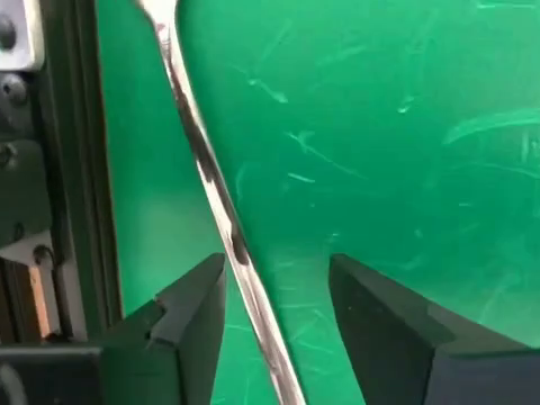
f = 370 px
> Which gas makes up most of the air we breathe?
Nitrogen
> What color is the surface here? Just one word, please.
Green
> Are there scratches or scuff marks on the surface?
Yes, several light ones.
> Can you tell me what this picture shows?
A shiny silver utensil with a long, thin handle lies on a scratched green surface, with black gripper fingers at the bottom and dark metal hardware along the left side.
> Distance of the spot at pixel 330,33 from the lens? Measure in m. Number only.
0.106
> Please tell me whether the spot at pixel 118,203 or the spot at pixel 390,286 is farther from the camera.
spot at pixel 118,203
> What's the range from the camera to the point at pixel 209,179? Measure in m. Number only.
0.126
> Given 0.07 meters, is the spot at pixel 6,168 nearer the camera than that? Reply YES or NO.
NO
